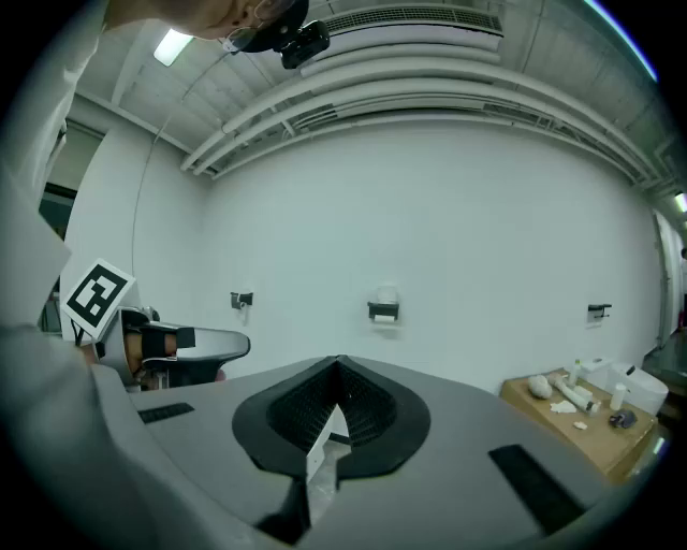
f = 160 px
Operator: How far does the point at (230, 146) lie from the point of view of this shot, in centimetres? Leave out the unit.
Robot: 115.4
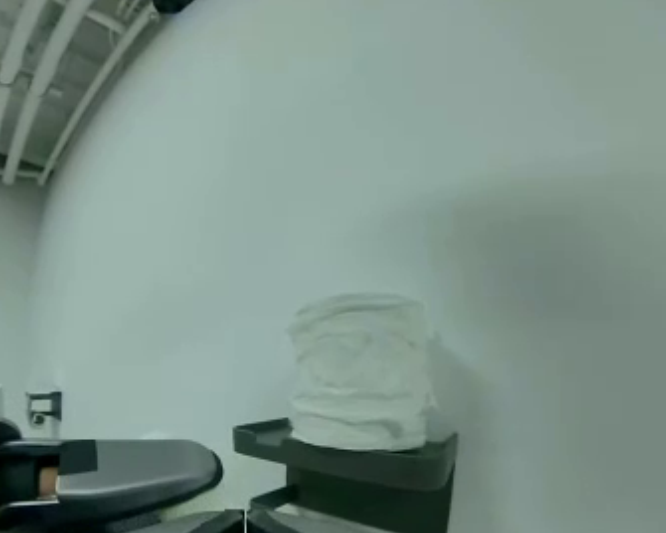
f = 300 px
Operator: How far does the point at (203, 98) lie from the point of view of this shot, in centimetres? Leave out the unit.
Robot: 59.1
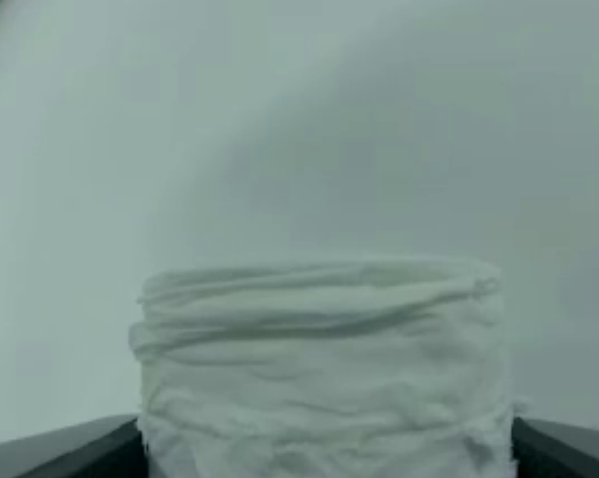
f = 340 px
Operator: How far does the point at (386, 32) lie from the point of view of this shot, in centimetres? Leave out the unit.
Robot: 20.9
